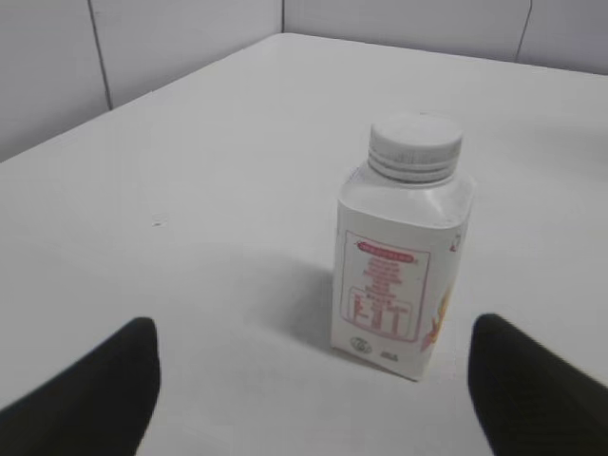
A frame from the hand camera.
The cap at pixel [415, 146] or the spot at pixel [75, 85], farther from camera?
spot at pixel [75, 85]
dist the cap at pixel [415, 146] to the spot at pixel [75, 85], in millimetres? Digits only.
431
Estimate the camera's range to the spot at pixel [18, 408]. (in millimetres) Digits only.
80
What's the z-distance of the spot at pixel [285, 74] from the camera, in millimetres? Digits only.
617
